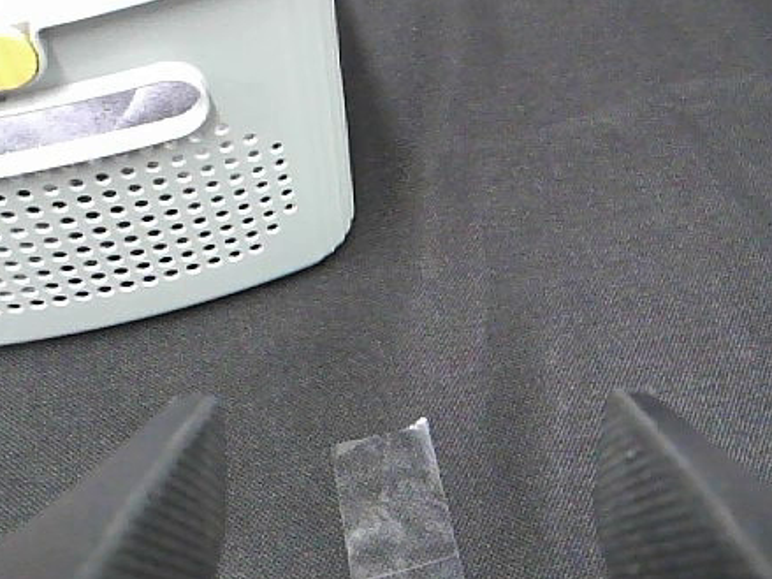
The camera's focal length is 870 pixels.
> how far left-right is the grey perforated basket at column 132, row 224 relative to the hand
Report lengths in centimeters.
Probably 11.5 cm to the left.
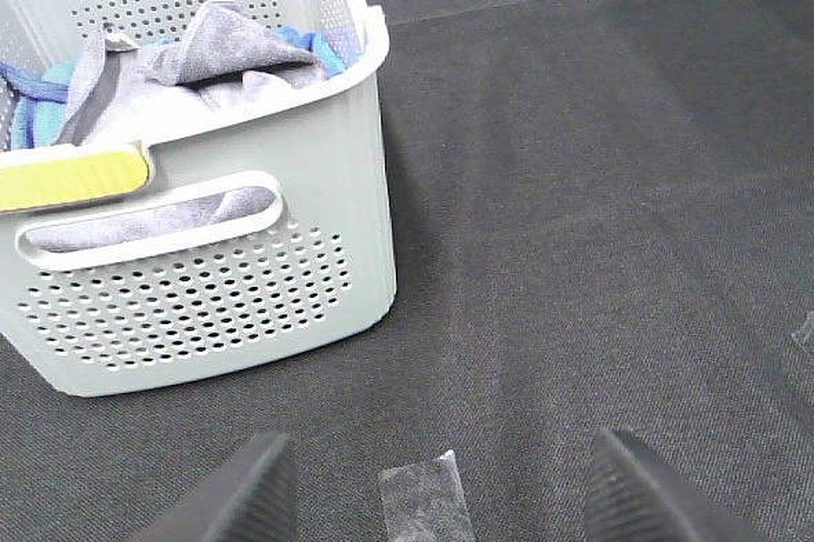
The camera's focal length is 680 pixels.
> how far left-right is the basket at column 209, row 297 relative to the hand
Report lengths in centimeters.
Probably 12.1 cm to the left.
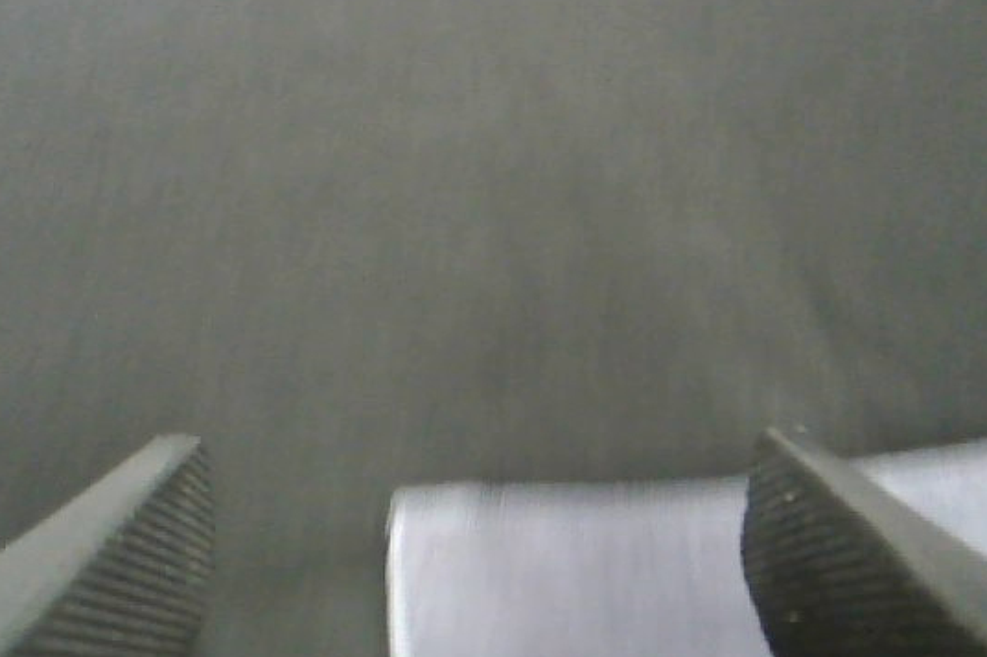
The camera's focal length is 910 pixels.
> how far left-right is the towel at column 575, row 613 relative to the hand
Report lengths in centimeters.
Probably 4.1 cm to the right.
